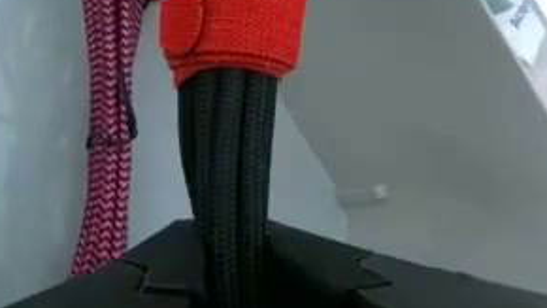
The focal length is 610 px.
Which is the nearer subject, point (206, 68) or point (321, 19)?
point (206, 68)

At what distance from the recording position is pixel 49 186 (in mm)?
170

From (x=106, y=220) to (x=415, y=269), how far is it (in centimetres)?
10.9

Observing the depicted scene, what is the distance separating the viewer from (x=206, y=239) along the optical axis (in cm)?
8.9

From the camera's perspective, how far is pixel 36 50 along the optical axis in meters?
0.173

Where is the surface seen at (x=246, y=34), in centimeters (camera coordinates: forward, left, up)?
(8.8, 0.4, 1.7)

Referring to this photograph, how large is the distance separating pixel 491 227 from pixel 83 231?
11.0 centimetres

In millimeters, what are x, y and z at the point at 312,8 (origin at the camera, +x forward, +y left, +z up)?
(184, -11, 43)

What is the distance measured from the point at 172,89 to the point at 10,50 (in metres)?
0.052

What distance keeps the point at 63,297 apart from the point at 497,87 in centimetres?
12.9

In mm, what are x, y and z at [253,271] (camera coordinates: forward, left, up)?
(90, 3, -17)

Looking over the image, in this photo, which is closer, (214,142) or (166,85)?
(214,142)

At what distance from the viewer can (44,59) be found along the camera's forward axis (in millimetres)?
174

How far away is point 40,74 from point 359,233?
0.379 ft

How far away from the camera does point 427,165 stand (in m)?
0.188

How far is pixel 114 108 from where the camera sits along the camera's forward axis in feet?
0.560

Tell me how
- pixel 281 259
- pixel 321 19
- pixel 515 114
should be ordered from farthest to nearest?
pixel 321 19, pixel 515 114, pixel 281 259

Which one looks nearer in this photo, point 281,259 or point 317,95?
point 281,259

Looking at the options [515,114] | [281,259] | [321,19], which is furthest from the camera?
[321,19]

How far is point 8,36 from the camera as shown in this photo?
169mm

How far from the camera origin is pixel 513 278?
0.166 metres

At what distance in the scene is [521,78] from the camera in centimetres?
15.5
